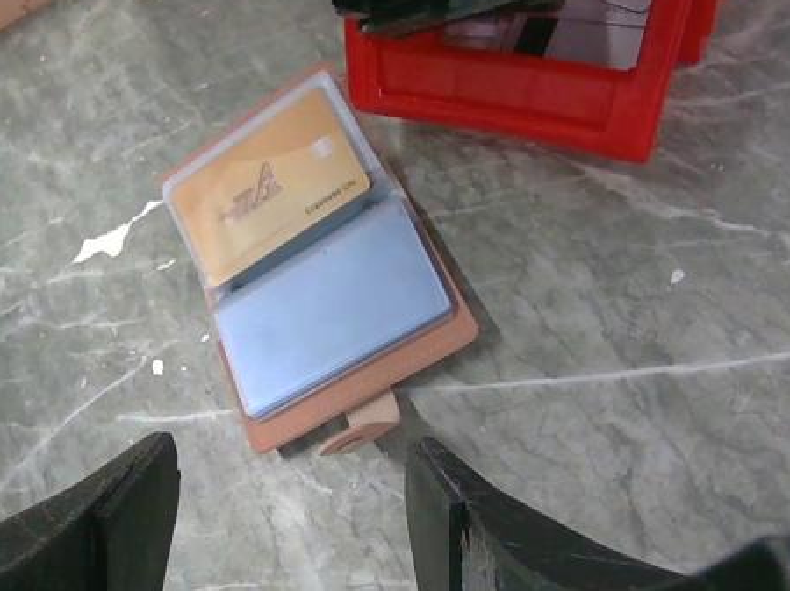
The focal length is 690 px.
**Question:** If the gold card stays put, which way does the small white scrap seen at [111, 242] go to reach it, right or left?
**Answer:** Right

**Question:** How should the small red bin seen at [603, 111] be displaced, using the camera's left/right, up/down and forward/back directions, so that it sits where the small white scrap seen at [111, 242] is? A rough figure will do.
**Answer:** Left by 205 millimeters; down by 20 millimeters; forward by 136 millimeters

